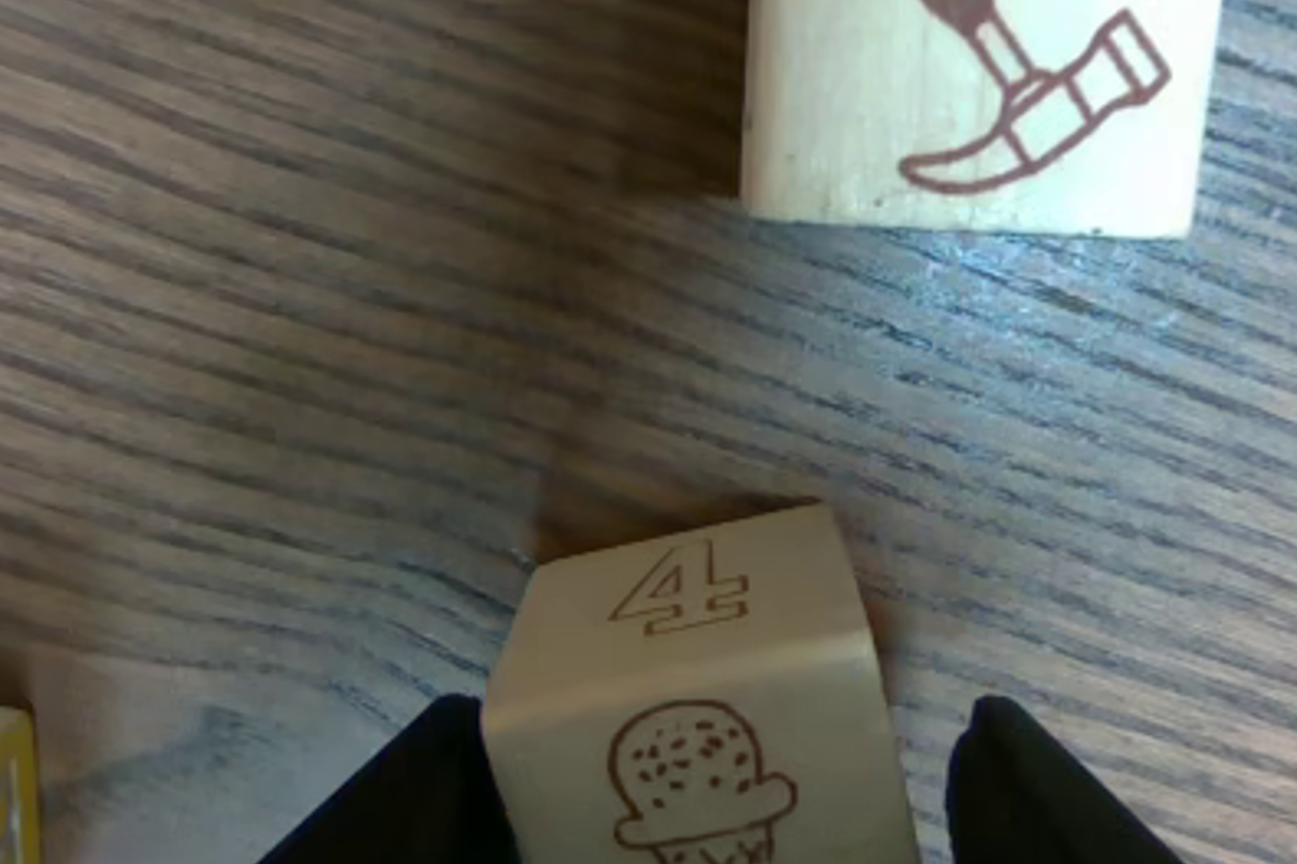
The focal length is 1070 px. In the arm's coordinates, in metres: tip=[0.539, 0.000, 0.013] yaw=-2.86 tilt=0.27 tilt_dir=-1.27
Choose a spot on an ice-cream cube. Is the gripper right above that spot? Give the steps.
Ice-cream cube: at (697, 740)
Going straight down, the gripper lands at: (689, 758)
Gap right in the picture ≈ 0.001 m
Gap up in the picture ≈ 0.009 m
Picture right, in the arm's axes = (cos(yaw), sin(yaw)) = (cos(-2.86), sin(-2.86)) = (-0.961, -0.278)
Picture up, in the arm's axes = (-sin(yaw), cos(yaw)) = (0.278, -0.961)
Move = gap right × picture right + gap up × picture up = 0.001 × (-0.961, -0.278) + 0.009 × (0.278, -0.961) = (0.002, -0.009) m
Goal = tip + move = (0.539, 0.000) + (0.002, -0.009) = (0.541, -0.009) m
Distance to move = √(0.002² + (-0.009)²) = 0.009 m
Lined up (within 0.02 m)? 0.009 < 0.02, so yes
